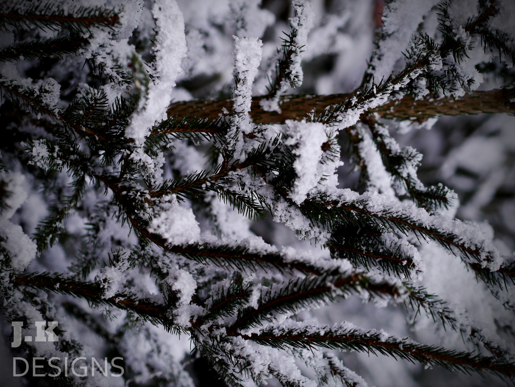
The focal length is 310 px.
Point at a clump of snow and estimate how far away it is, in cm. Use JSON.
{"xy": [243, 88], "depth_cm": 26.7}
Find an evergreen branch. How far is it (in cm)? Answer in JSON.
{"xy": [399, 225], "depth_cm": 26.3}
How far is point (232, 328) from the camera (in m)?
0.249
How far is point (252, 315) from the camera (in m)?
0.235
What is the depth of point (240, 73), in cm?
26.5
